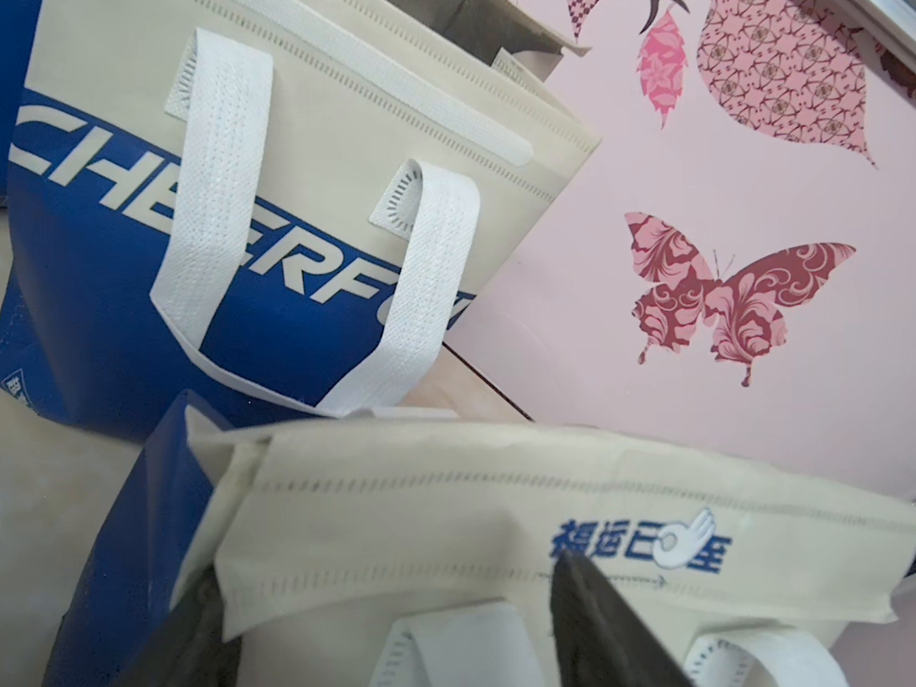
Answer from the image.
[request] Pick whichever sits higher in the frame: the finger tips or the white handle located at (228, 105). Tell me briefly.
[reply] In the frame, the white handle located at (228, 105) appears higher than the finger tips.
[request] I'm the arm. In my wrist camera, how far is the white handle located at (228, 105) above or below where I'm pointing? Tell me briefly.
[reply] Looks like 1.9 inches up.
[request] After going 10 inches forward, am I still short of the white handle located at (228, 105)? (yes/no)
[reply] No
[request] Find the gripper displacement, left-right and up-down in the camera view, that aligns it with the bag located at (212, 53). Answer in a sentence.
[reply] Move 2.5 inches to the left and 2.5 inches up to align with the bag located at (212, 53).
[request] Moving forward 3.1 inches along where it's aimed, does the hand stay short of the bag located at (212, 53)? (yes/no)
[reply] Yes
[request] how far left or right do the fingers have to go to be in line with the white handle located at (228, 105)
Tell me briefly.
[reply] Roughly 2.3 inches to the left.
